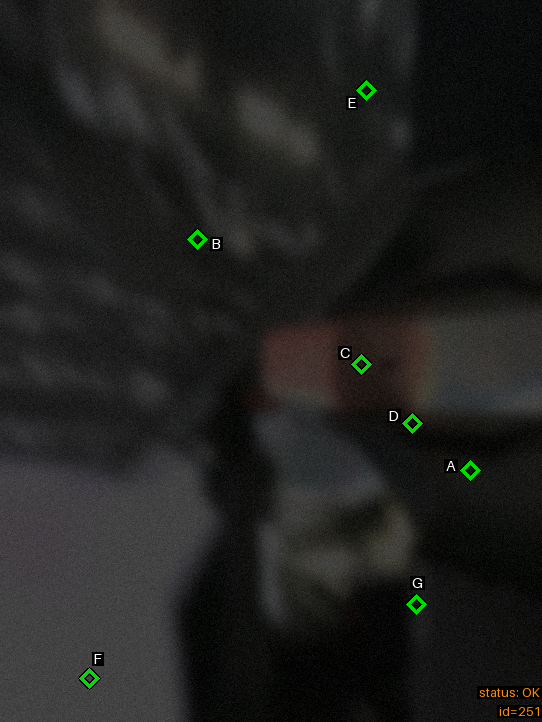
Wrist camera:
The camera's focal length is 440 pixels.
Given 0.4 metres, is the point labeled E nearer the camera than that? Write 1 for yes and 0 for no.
1

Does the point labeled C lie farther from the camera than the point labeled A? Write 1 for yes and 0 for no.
1

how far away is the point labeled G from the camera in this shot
0.034 metres

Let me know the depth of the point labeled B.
0.352 metres

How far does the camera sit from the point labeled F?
0.584 metres

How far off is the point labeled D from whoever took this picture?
0.090 metres

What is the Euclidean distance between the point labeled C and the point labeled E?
0.232 metres

